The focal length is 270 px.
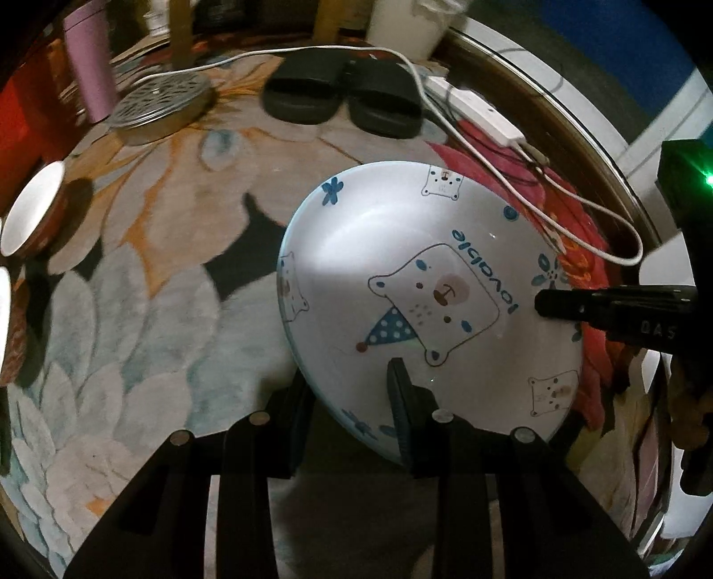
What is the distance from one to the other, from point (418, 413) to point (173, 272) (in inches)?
7.20

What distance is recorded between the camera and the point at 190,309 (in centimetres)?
16.1

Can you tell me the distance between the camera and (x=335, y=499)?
0.449 ft

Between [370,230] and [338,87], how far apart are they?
8.74 inches

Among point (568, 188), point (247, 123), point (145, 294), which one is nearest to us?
point (145, 294)

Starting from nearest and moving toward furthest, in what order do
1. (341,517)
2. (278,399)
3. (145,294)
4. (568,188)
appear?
(278,399) < (341,517) < (145,294) < (568,188)

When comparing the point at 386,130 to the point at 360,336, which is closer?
the point at 360,336

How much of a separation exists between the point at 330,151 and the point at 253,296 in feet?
0.543

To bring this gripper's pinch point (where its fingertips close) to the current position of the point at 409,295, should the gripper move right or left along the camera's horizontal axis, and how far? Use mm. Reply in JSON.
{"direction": "right", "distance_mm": 31}

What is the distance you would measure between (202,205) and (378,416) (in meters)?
0.203

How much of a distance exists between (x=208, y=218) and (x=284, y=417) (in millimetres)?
176

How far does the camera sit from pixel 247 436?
0.218ft

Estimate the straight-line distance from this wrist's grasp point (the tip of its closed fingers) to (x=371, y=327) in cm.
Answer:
2.2

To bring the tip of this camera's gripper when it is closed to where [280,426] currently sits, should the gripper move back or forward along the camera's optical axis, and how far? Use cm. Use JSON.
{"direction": "back", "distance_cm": 5.5}

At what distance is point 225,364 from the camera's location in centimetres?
15.5

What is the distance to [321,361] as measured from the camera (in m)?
0.112

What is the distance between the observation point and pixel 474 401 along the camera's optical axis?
135 mm

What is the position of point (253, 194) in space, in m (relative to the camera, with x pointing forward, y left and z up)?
(0.205, 0.084, 0.084)

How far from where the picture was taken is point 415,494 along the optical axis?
0.479ft

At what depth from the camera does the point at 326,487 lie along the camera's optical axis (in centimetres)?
13.9

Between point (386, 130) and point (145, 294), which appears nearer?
point (145, 294)

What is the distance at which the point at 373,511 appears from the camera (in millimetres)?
137

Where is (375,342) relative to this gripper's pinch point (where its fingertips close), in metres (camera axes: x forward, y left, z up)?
(0.005, -0.010, 0.012)

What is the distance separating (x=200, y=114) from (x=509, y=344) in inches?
15.02

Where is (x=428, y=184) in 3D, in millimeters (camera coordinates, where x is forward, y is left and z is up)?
(167, -49, 75)

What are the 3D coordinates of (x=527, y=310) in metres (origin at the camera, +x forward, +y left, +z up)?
(0.158, -0.116, -0.009)

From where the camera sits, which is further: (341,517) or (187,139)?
(187,139)
